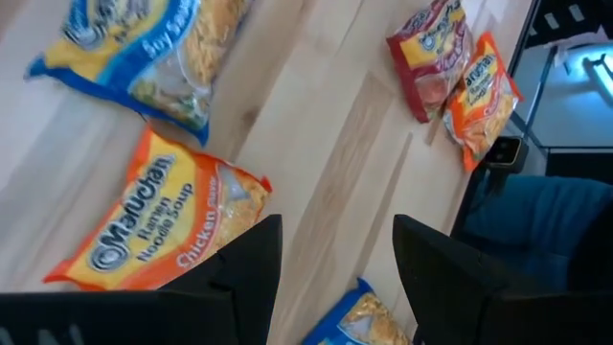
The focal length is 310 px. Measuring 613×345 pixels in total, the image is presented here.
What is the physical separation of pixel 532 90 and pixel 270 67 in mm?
1928

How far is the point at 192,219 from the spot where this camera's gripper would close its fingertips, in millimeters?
149

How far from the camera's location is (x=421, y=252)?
0.273ft

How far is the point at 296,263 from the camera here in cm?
31.7

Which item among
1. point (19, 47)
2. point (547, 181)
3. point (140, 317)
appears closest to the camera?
point (140, 317)

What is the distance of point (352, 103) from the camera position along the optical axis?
34.2 cm

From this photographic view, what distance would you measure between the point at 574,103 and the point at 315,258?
2.50 metres

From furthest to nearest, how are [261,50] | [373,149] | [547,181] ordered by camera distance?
[547,181] > [373,149] > [261,50]

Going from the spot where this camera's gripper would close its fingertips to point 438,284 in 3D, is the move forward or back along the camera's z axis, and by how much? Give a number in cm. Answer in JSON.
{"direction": "back", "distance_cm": 3.4}

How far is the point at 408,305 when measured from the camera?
403 millimetres

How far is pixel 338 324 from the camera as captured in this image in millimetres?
318

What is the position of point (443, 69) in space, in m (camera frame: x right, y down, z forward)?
(0.152, -0.121, 0.348)

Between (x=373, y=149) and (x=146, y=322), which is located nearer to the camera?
(x=146, y=322)

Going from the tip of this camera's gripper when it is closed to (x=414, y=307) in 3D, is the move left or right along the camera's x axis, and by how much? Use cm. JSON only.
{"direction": "right", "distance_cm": 2.0}

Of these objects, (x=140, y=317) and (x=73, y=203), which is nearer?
(x=140, y=317)

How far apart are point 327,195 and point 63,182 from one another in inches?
8.85

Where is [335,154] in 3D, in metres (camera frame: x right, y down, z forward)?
(0.028, -0.023, 0.334)

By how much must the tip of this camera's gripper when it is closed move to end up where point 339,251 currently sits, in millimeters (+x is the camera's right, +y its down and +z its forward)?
(23, 64, 233)

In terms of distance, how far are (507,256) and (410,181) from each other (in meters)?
0.46

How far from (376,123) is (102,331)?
34.9 cm

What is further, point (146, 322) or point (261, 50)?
point (261, 50)

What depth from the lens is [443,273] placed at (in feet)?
0.24

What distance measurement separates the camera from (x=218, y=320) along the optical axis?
5.1 centimetres

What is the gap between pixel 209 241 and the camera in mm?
230

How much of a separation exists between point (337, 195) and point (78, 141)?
23.4 centimetres

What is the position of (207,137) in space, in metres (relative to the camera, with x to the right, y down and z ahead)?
(-0.081, -0.031, 0.246)

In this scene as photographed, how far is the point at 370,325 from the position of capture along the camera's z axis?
1.072 feet
